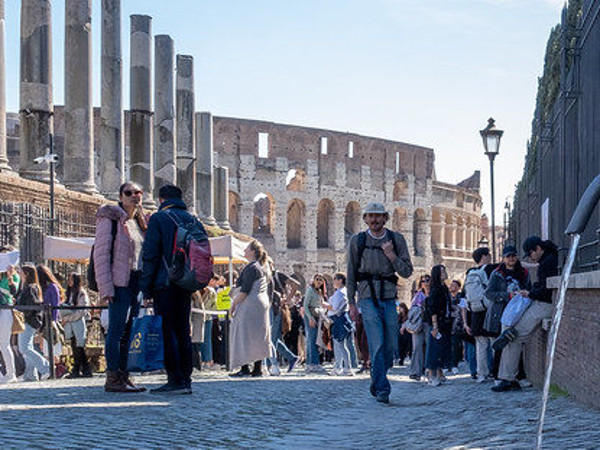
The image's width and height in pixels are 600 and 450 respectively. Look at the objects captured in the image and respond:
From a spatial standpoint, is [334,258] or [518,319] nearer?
[518,319]

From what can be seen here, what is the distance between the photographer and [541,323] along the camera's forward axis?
9.66 meters

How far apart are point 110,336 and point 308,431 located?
8.85 feet

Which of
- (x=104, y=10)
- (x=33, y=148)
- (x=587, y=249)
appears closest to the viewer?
(x=587, y=249)

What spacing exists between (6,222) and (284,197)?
119 ft

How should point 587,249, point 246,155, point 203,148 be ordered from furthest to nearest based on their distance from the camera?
point 246,155, point 203,148, point 587,249

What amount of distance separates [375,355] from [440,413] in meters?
1.35

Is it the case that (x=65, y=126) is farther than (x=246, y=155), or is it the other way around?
(x=246, y=155)

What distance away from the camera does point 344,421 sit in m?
8.56

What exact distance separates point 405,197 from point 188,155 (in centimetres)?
2125

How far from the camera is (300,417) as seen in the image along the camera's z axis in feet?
29.0

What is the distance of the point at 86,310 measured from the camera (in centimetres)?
1409

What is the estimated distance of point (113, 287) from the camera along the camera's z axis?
955cm

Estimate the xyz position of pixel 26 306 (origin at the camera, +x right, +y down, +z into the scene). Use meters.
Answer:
(-2.75, 0.83, 12.30)

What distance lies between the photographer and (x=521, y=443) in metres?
6.07

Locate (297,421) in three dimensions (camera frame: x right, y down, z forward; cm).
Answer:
(-2, 141, 849)

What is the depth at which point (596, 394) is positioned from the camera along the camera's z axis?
326 inches

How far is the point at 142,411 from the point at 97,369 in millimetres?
6976

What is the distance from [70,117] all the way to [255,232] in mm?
28445

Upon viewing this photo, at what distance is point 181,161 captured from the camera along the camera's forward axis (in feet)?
122

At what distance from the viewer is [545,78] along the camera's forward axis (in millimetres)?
13958

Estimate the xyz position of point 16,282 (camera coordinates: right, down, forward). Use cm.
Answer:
(-319, 66, 1379)
